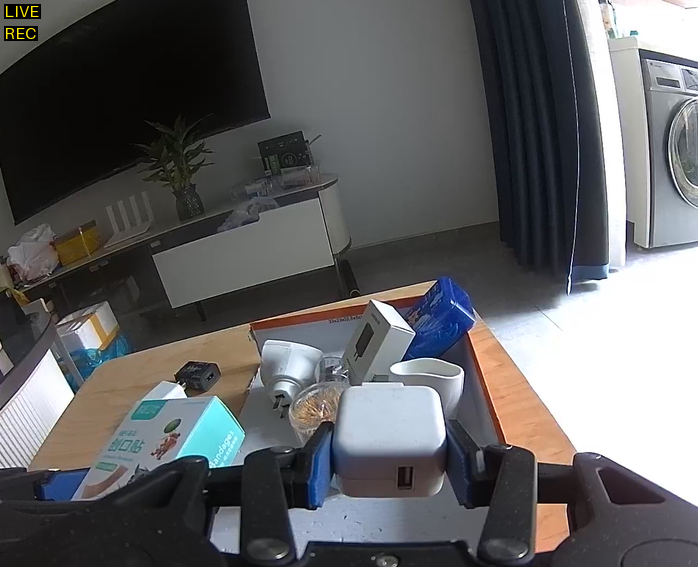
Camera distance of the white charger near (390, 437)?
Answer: 0.11 m
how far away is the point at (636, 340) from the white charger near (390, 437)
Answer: 1.10 m
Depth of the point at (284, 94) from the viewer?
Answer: 1.54 m
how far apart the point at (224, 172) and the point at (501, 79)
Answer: 1.17 m
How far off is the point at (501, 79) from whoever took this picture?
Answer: 1.33 m
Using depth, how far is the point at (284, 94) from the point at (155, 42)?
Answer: 0.63 m
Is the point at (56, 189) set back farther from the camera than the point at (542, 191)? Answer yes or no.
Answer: yes
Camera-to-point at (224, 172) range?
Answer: 1.64 m
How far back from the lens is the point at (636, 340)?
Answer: 0.90 m
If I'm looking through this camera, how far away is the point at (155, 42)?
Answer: 1.36 m
